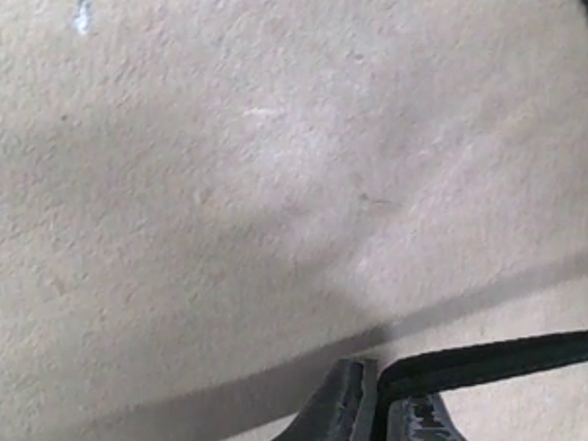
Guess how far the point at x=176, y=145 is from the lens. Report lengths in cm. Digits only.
12.4
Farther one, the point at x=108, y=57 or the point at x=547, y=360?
point at x=547, y=360
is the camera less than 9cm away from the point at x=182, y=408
no
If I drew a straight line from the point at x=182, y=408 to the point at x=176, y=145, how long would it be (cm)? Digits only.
4.6
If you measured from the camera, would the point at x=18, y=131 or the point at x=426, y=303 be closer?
point at x=18, y=131
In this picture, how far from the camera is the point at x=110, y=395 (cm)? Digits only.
13.8
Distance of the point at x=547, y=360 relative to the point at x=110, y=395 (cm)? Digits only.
7.6
